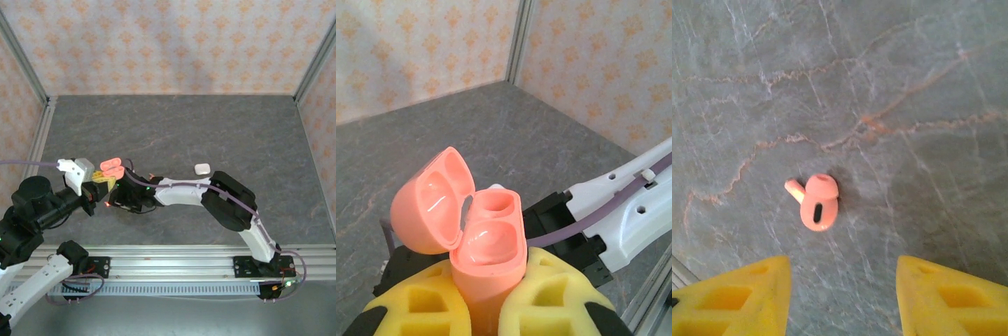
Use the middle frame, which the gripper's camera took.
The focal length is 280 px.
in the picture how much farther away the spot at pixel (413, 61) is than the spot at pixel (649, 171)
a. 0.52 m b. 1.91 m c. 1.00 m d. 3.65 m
a
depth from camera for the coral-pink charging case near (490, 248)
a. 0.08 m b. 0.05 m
a
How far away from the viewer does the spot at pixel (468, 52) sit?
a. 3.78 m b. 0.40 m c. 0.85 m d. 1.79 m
c
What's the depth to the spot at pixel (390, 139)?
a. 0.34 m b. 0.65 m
b
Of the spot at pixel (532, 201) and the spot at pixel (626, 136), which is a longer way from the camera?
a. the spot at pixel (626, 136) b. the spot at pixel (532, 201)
a
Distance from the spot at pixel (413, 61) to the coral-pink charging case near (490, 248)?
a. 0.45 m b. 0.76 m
b
